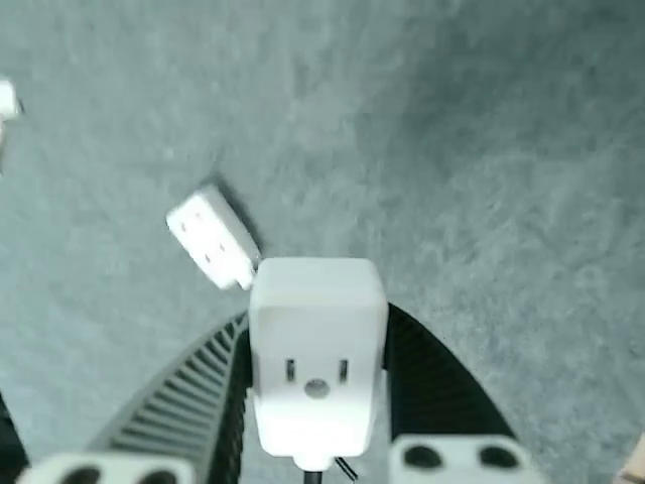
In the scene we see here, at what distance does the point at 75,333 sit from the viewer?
33.0cm

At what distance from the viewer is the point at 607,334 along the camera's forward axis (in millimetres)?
219

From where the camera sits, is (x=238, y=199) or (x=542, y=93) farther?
(x=238, y=199)

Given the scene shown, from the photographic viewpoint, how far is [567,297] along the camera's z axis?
0.221 metres

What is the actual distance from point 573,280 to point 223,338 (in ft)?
0.598

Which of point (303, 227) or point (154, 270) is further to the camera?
point (154, 270)

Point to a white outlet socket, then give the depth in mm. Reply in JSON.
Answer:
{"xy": [317, 364], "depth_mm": 111}

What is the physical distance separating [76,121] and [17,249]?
0.112 metres

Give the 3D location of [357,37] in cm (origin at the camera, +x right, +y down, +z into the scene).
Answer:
(1.8, -10.2, 22.7)

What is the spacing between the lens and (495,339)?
0.774ft

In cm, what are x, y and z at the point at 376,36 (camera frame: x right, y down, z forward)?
(2.7, -10.1, 22.4)

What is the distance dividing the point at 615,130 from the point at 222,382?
0.660 feet

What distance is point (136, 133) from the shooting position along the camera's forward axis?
10.94 inches

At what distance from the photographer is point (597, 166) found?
0.207 m

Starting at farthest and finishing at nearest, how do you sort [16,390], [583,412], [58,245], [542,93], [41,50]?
[16,390], [58,245], [41,50], [583,412], [542,93]

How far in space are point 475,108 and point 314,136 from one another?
0.081 m

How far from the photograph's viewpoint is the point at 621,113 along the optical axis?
200 mm

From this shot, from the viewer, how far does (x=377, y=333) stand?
0.108 m
